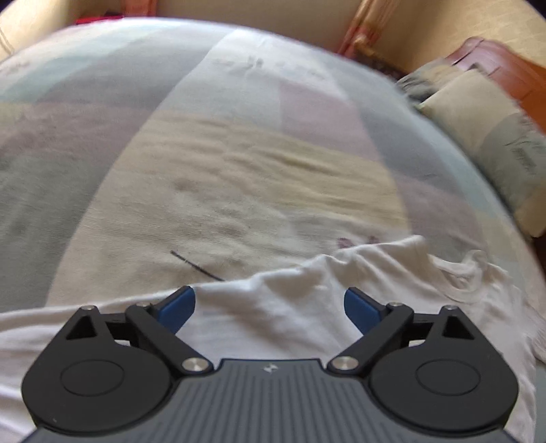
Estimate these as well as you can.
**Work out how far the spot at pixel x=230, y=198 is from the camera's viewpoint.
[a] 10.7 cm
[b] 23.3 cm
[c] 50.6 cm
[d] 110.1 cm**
[b] 23.3 cm

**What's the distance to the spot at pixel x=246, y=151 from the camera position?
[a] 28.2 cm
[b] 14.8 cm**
[a] 28.2 cm

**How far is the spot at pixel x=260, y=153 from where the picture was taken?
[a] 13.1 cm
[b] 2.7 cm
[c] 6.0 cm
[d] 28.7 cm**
[d] 28.7 cm

